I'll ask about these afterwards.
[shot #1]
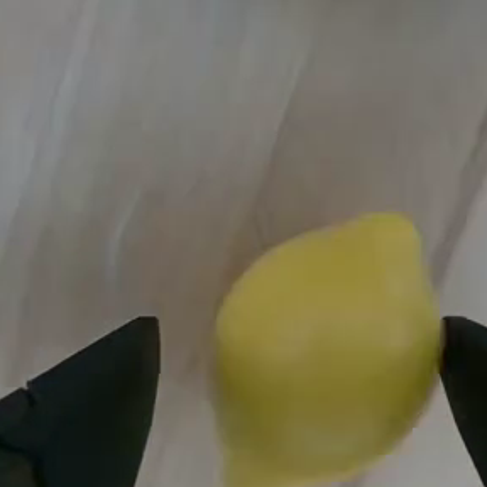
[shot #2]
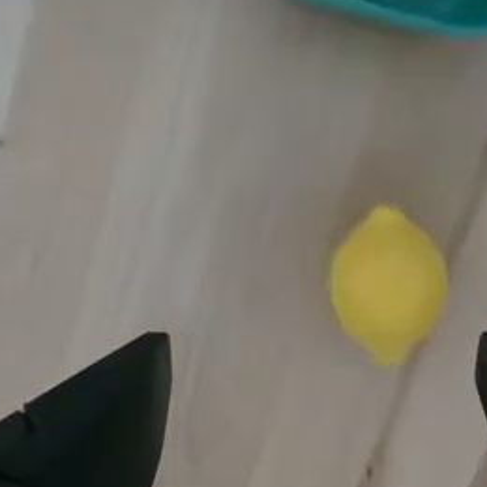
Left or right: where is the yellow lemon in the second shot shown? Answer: right
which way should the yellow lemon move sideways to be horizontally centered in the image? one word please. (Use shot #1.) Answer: left
